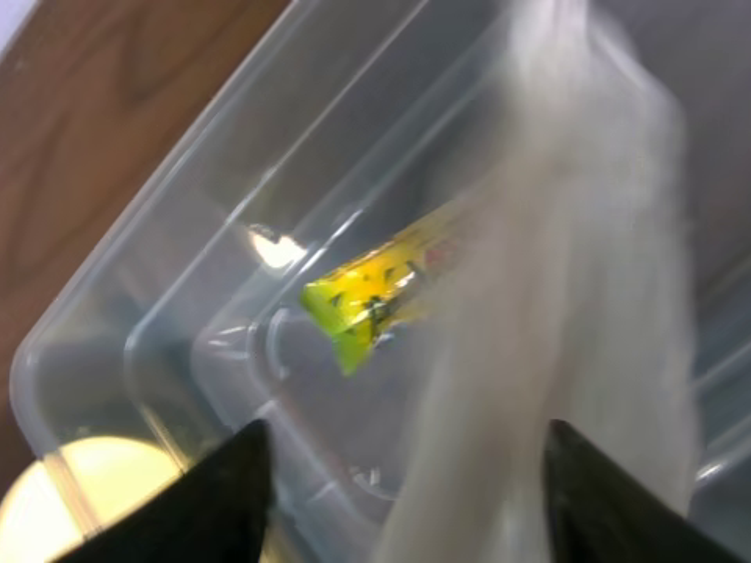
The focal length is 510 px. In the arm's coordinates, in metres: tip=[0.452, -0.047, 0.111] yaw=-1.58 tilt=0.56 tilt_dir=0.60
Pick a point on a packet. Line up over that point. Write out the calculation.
Packet: at (368, 297)
Where the gripper would land: (500, 373)
Offset right in the image ≈ -0.043 m
Offset up in the image ≈ 0.030 m
Image right, in the arm's axes = (cos(yaw), sin(yaw)) = (cos(-1.58), sin(-1.58)) = (-0.009, -1.000)
Image up, in the arm's axes = (-sin(yaw), cos(yaw)) = (1.000, -0.009)
Move = offset right × image right + offset up × image up = -0.043 × (-0.009, -1.000) + 0.030 × (1.000, -0.009) = (0.030, 0.043) m
New position = tip + move = (0.452, -0.047) + (0.030, 0.043) = (0.482, -0.004) m
Length of the move = √(0.030² + 0.043²) = 0.052 m
Lined up before moving (within 0.02 m)? 0.052 ≥ 0.02, so no
